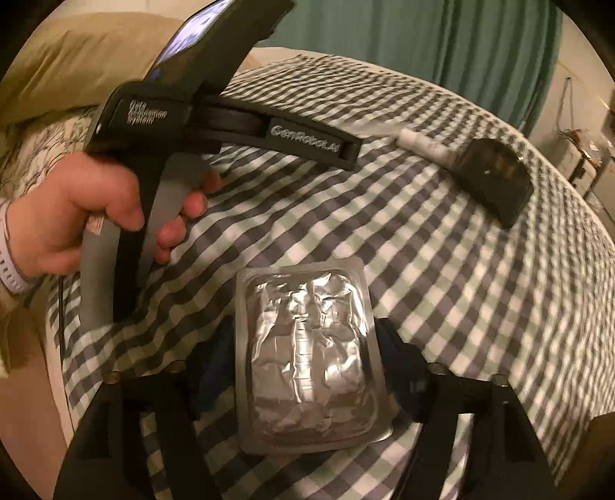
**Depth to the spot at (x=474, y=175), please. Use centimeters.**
14.9 centimeters.

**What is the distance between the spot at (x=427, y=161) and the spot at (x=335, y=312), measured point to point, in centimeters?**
16.8 centimeters.

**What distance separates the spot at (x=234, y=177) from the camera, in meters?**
0.171 meters.

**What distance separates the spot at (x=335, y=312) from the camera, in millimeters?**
104 millimeters.

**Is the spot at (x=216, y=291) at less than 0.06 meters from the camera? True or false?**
False.

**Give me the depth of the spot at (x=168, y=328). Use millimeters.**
107 millimeters.

